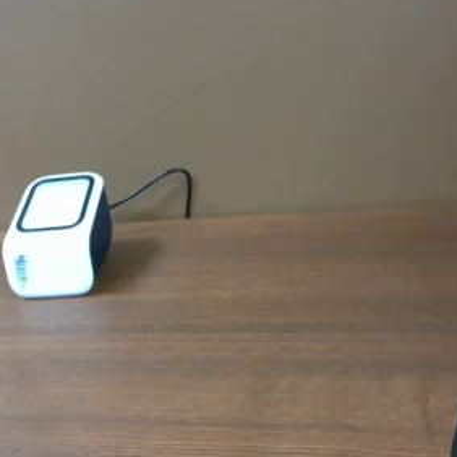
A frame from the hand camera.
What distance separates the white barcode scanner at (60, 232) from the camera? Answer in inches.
Estimated at 19.8 inches.

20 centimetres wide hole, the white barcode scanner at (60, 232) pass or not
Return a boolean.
True

